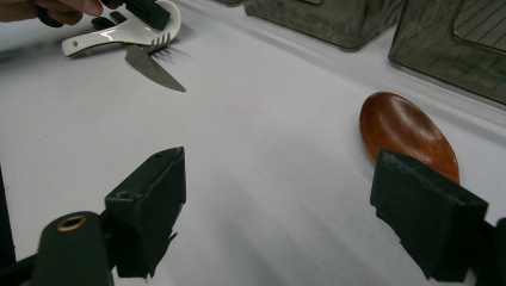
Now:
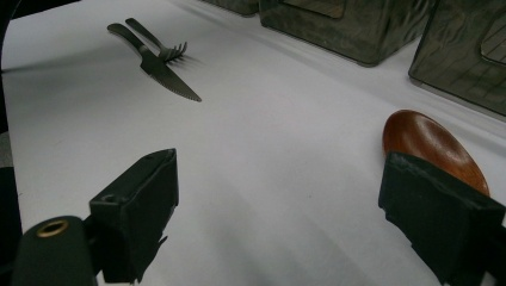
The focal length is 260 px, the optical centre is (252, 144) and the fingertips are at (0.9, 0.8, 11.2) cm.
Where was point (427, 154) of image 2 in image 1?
[403, 134]
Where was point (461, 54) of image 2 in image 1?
[439, 36]
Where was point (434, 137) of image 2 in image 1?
[410, 117]
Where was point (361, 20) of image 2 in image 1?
[340, 6]
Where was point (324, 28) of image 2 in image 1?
[306, 14]
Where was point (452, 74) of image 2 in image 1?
[430, 56]
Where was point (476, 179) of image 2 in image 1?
[447, 155]
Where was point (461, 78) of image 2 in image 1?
[438, 60]
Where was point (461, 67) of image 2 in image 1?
[438, 49]
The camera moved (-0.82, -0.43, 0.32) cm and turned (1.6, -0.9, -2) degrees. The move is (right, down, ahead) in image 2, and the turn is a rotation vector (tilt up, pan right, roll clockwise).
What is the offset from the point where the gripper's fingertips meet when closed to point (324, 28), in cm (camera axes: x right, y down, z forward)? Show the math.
Same point in image 1: (306, 14)
Lens distortion: small
Without the rotation = (306, 14) rotated by (-1.6, 0.9, 2) degrees = (314, 25)
Shift in x = 314 - 324 = -10 px
Pixels from centre = 314 - 252 = 62 px
Depth = (focal length · move right - pixels from centre · move ahead) / shift = (260 · (-0.82) - 62 · 0.32) / (-10) = (-213.2 - 19.84) / (-10) = -233.04 / (-10) = 23.3 cm
Right of the camera = (x - centre x) · depth / focal length = (324 - 252) · 23.3 / 260 = 6.5 cm
Down from the camera = (y - centre y) · depth / focal length = (28 - 144) · 23.3 / 260 = -10.4 cm
From the fingertips = (right, down, depth) - fingertips = (6.5, -10.4, 23.3) - (0.9, 0.8, 11.2) = (5.6, -11.2, 12.1) cm
Is that point where the fingertips would close? no
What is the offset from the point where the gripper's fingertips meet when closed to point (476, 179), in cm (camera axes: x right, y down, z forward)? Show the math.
Same point in image 1: (447, 155)
Lens distortion: small
Without the rotation = (447, 155) rotated by (-1.6, 0.9, 2) degrees = (453, 169)
Shift in x = 453 - 476 = -23 px
Pixels from centre = 453 - 252 = 201 px
Depth = (focal length · move right - pixels from centre · move ahead) / shift = (260 · (-0.82) - 201 · 0.32) / (-23) = (-213.2 - 64.32) / (-23) = -277.52 / (-23) = 12.1 cm
Right of the camera ≈ 10.6 cm
Down from the camera ≈ 1.6 cm
From the fingertips = (right, down, depth) - fingertips = (10.6, 1.6, 12.1) - (0.9, 0.8, 11.2) = (9.7, 0.8, 0.9) cm
Is that point where the fingertips would close? no
